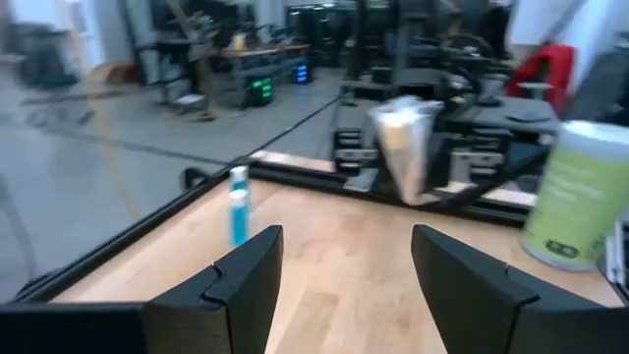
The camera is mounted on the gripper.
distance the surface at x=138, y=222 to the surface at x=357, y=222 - 1.3 feet
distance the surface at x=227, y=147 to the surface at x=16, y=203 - 5.9 feet
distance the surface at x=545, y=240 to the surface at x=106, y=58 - 22.5 feet
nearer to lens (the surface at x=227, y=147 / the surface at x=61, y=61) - the surface at x=227, y=147
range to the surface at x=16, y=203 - 7.6 feet
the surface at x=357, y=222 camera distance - 2.0 feet
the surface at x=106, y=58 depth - 18.2 feet
